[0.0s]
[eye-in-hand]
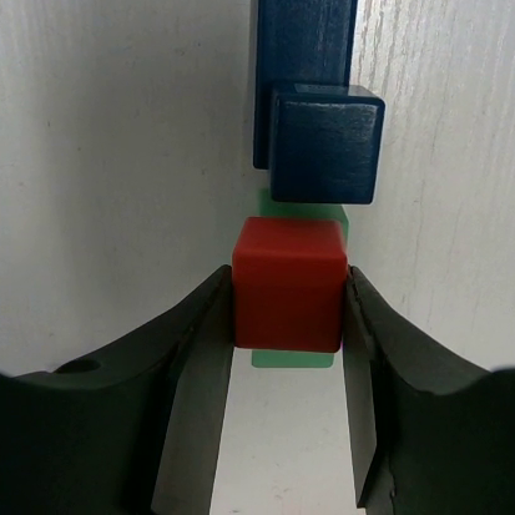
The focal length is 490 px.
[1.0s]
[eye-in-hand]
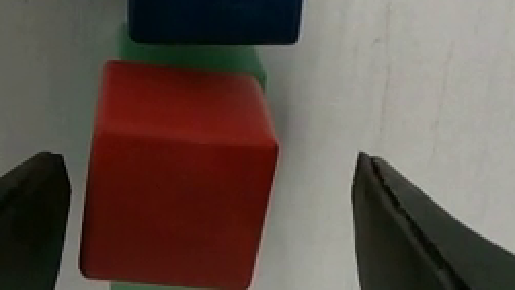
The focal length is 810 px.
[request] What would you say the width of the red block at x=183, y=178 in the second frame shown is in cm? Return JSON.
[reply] {"answer_cm": 3.0}
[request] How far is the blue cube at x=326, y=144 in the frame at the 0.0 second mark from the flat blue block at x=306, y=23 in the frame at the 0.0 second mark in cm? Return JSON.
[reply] {"answer_cm": 4.3}
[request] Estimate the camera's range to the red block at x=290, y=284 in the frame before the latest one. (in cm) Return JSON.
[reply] {"answer_cm": 13.3}
